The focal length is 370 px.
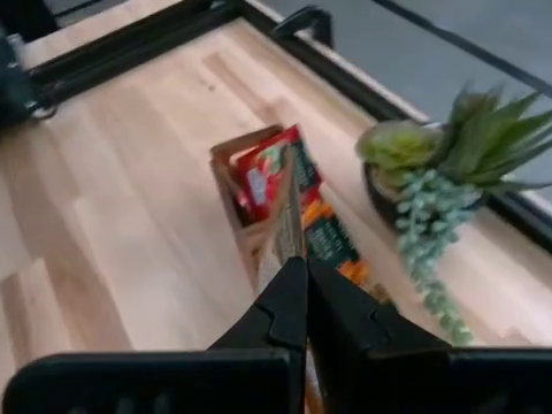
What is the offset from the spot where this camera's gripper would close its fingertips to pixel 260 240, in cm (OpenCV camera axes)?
(-2.3, 0.9, 18.7)

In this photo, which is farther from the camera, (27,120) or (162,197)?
(27,120)

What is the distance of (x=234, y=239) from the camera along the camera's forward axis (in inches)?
13.57

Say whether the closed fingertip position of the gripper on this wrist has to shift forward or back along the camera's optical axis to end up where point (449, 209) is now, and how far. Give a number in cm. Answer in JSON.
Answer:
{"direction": "forward", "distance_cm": 14.8}

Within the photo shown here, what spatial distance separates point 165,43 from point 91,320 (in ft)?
1.27

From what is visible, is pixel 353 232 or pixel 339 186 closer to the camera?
pixel 353 232

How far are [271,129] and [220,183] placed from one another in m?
0.07

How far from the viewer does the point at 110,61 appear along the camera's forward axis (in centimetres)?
50.5

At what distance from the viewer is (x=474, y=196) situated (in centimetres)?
26.2

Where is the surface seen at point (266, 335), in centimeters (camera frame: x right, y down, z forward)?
(-0.2, 2.1, 6.2)

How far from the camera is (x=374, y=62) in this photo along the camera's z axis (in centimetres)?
180.8

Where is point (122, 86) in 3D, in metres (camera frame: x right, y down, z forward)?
(-0.205, -0.160, 0.493)

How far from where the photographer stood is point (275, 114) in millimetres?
432

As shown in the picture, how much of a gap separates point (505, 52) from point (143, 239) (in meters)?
1.99

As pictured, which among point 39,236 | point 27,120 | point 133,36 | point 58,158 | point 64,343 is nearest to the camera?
point 64,343

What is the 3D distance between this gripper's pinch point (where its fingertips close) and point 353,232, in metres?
0.23

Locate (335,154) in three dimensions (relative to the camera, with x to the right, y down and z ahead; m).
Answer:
(0.062, -0.055, 0.388)

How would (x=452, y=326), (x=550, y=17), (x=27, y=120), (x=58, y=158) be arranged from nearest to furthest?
(x=452, y=326)
(x=58, y=158)
(x=27, y=120)
(x=550, y=17)

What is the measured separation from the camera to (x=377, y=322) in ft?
0.22

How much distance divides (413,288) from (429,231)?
56 millimetres

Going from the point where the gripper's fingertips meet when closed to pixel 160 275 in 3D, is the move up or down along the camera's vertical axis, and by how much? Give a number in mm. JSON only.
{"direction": "down", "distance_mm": 43}

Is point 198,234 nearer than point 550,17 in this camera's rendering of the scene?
Yes

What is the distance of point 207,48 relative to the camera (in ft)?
1.71

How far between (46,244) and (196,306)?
0.574ft

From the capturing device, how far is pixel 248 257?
0.29 metres

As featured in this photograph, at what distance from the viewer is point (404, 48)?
1.85 meters

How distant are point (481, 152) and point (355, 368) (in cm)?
23.2
